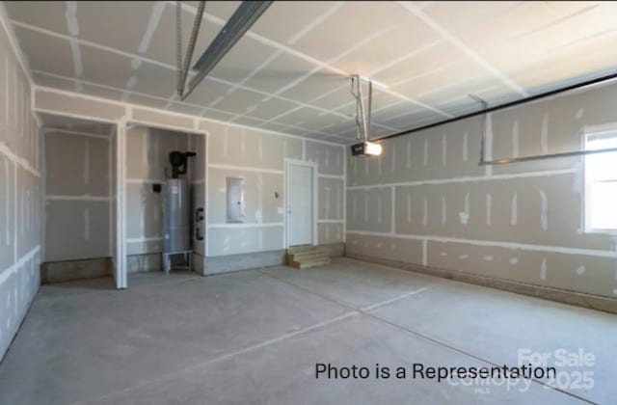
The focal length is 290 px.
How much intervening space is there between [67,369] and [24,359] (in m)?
0.50

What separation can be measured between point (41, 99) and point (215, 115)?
7.38 feet

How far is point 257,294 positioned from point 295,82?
9.72ft

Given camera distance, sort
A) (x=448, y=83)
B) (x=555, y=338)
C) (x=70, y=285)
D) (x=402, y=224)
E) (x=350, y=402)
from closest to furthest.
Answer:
(x=350, y=402)
(x=555, y=338)
(x=448, y=83)
(x=70, y=285)
(x=402, y=224)

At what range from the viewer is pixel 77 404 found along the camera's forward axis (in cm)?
192

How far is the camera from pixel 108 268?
215 inches

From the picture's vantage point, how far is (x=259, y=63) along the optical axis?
313 cm

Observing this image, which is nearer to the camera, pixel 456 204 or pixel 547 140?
pixel 547 140

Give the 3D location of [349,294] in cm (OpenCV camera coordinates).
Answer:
(60, 135, 431)

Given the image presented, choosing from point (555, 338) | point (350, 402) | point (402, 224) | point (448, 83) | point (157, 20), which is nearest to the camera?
point (350, 402)

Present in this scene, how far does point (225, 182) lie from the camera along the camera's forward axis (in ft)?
18.4

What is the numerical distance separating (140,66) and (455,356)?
4267 millimetres

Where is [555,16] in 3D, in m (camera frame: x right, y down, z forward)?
(1.99, -1.50, 2.37)

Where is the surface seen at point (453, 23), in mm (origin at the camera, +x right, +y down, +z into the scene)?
(1212, -1494, 2459)

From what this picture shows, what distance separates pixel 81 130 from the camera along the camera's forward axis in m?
5.20

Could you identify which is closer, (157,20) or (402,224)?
(157,20)

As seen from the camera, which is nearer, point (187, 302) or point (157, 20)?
point (157, 20)

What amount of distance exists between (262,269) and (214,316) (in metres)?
2.48

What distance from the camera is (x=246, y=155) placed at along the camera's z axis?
230 inches

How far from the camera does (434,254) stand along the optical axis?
5496 mm

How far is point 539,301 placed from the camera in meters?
4.05

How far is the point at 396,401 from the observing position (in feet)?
6.53

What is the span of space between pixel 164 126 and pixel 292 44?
306 cm
